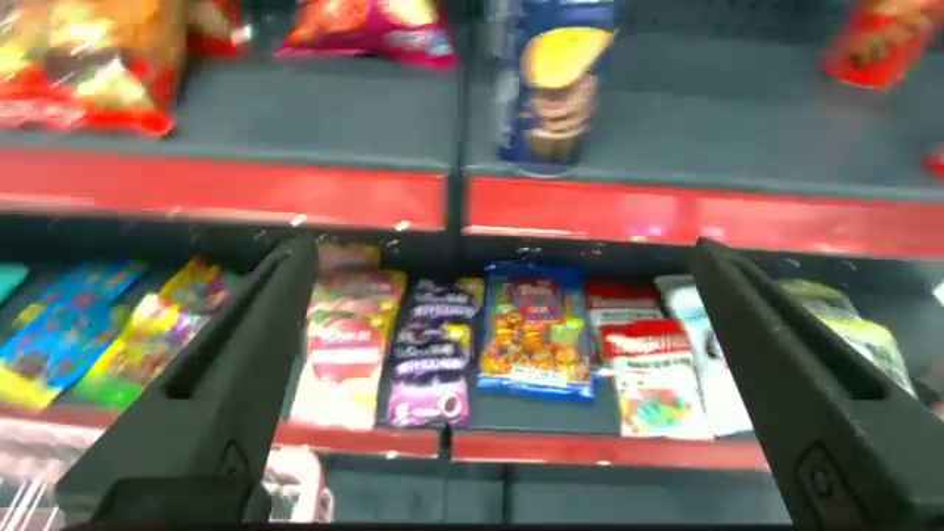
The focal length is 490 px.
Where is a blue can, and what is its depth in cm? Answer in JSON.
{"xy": [558, 30], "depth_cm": 27.7}
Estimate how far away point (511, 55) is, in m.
0.306
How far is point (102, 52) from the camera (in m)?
0.352
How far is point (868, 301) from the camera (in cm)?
81.6
